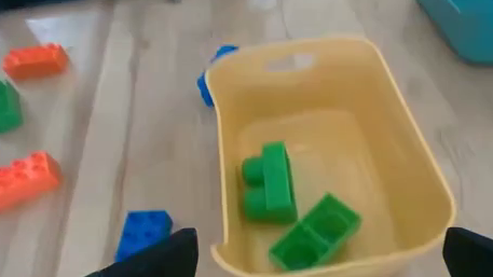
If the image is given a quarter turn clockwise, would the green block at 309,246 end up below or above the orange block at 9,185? below
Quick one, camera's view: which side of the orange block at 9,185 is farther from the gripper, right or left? left
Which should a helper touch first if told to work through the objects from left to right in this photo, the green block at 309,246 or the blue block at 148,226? the blue block
